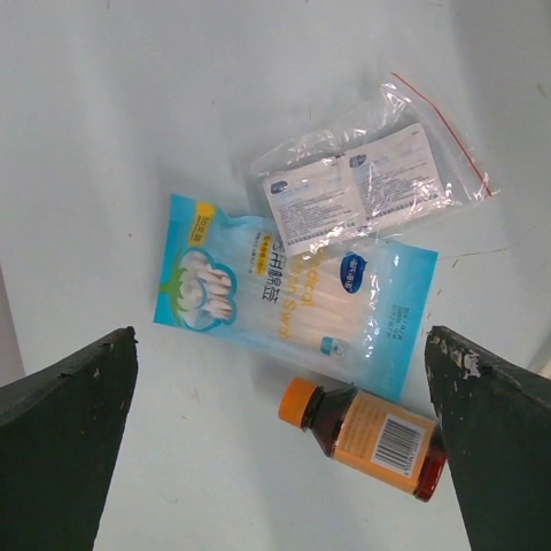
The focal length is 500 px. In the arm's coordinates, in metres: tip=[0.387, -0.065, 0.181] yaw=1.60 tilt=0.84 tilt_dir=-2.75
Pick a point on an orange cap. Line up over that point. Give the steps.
Orange cap: pixel (293, 406)
Where the gripper would land: (383, 281)
Offset right in the image ≈ -0.048 m
Offset up in the image ≈ -0.076 m
Image right, in the arm's axes = (cos(yaw), sin(yaw)) = (cos(1.60), sin(1.60)) = (-0.029, 1.000)
Image up, in the arm's axes = (-sin(yaw), cos(yaw)) = (-1.000, -0.029)
Move = offset right × image right + offset up × image up = -0.048 × (-0.029, 1.000) + (-0.076) × (-1.000, -0.029) = (0.077, -0.046) m
New position = tip + move = (0.387, -0.065) + (0.077, -0.046) = (0.464, -0.111) m
Distance to move = √(0.077² + (-0.046)²) = 0.090 m
Lined up to begin with (within 0.02 m)? 0.090 ≥ 0.02, so no
